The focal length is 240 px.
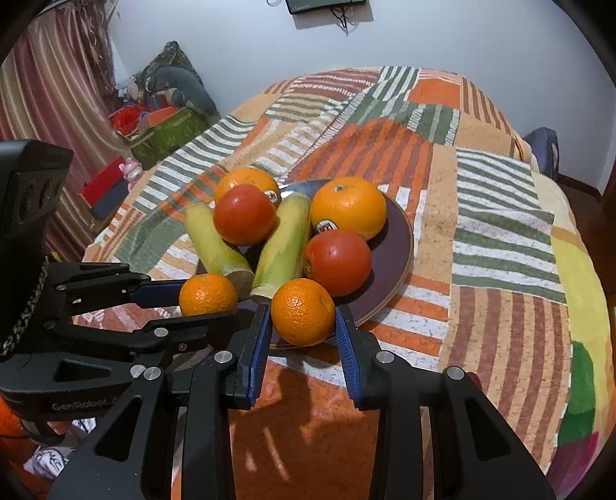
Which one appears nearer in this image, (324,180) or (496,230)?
(496,230)

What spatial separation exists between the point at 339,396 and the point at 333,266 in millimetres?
81

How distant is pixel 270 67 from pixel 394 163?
1.331m

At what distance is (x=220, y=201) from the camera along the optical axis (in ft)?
0.564

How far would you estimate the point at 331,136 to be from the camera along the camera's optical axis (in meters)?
0.355

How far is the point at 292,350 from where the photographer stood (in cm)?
15.1

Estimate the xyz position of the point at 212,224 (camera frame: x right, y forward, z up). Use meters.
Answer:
(-0.080, 0.203, 0.028)

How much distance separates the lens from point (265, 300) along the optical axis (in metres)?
0.149

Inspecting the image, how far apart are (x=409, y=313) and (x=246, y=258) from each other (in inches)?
5.08

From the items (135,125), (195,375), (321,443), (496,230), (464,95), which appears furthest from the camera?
(135,125)

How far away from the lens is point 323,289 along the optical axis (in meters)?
0.121

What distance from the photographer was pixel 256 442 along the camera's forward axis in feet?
0.341

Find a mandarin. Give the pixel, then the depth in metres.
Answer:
[302,311], 0.110 metres

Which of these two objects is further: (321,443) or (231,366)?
(321,443)

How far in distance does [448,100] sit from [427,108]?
0.355 ft

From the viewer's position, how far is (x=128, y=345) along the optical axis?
75 mm

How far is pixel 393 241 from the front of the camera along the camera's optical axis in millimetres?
181

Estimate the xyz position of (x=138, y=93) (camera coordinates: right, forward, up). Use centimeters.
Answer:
(-118.4, 111.4, 117.3)
